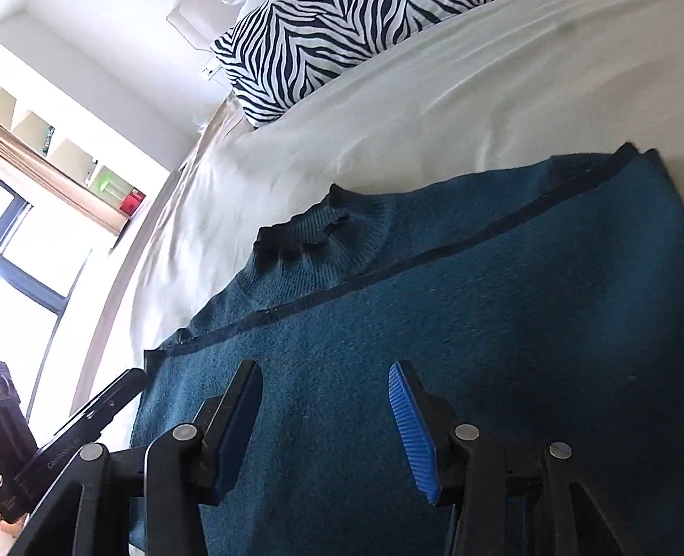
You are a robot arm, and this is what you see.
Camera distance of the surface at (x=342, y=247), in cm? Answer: 23.8 cm.
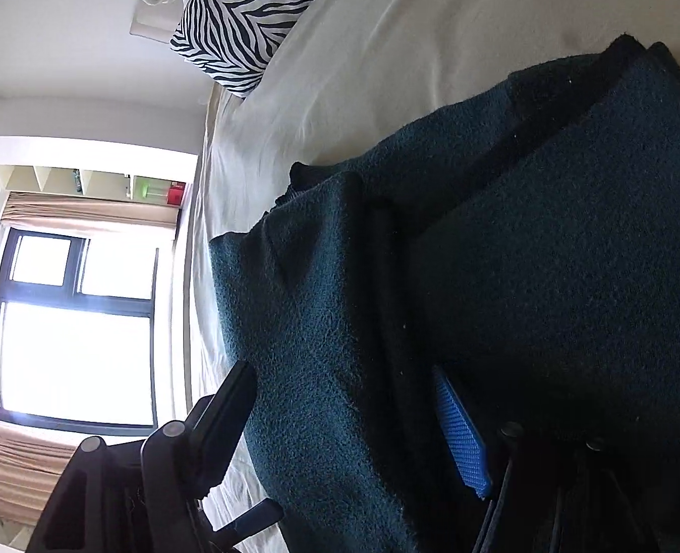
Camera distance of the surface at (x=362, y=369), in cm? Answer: 12.4 cm.
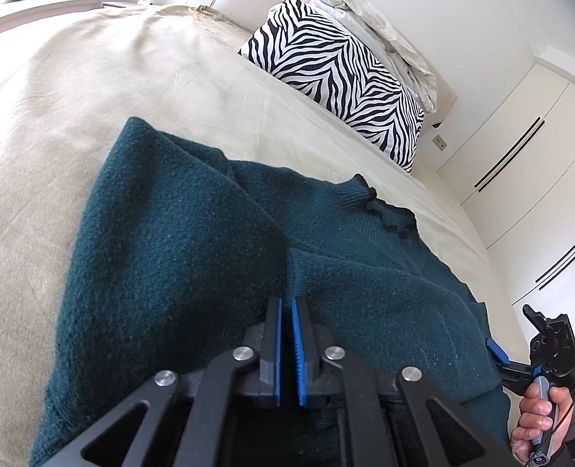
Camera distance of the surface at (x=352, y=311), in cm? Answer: 13.2 cm.
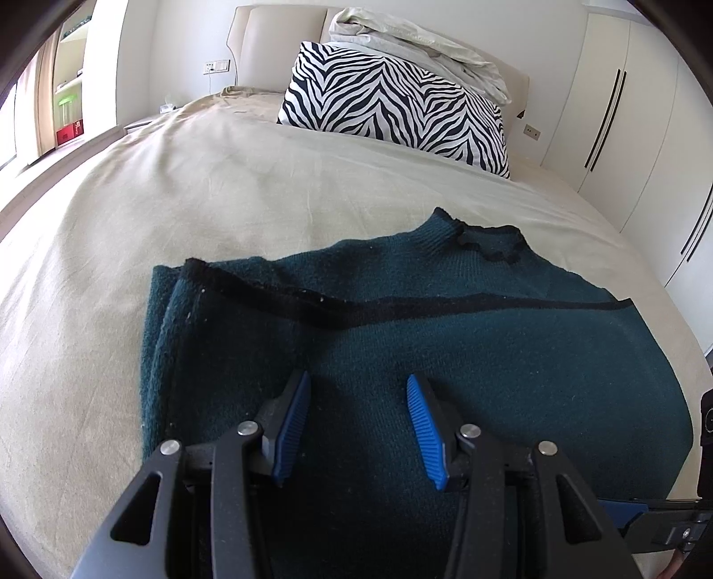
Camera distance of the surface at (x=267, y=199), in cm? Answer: 20.8 cm.
